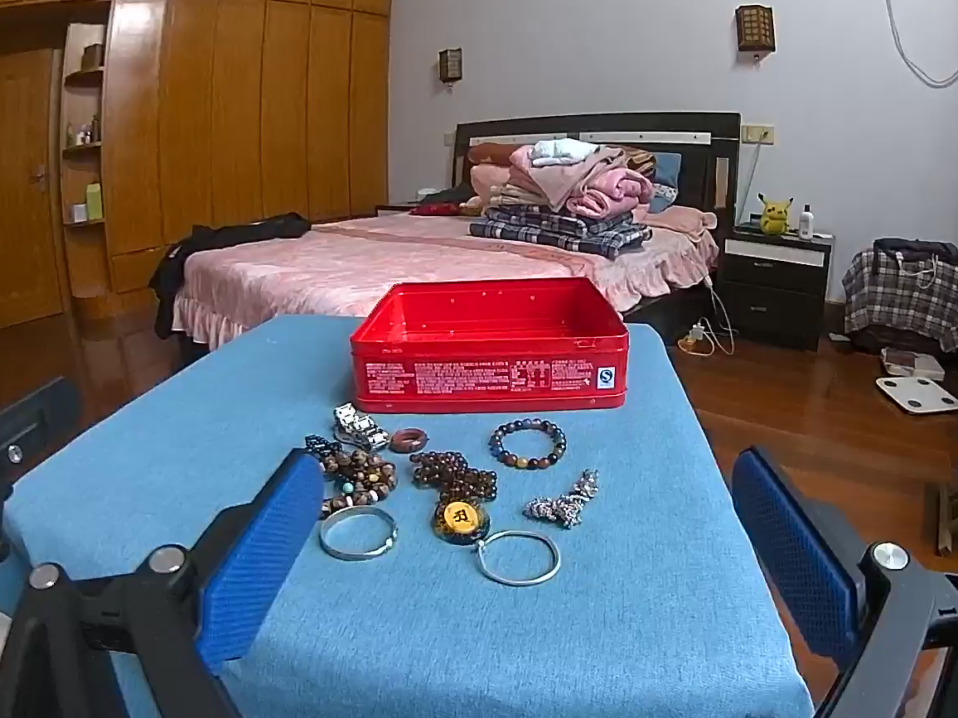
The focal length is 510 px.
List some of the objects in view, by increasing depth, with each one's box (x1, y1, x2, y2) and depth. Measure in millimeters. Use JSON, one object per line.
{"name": "yellow round pendant", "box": [443, 501, 481, 534], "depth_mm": 288}
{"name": "brown bead bracelet", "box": [320, 450, 396, 518], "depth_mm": 315}
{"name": "brown bead bracelet", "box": [410, 452, 497, 503], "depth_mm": 324}
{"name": "reddish brown ring", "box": [389, 428, 428, 454], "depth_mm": 387}
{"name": "red tin box", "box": [351, 277, 629, 413], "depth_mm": 425}
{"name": "folded plaid blanket", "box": [469, 214, 651, 260], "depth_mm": 1590}
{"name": "folded plaid blanket", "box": [485, 205, 631, 238], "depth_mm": 1705}
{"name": "yellow Pikachu toy", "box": [758, 193, 793, 235], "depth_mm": 1993}
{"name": "black nightstand", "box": [715, 229, 832, 349], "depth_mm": 1994}

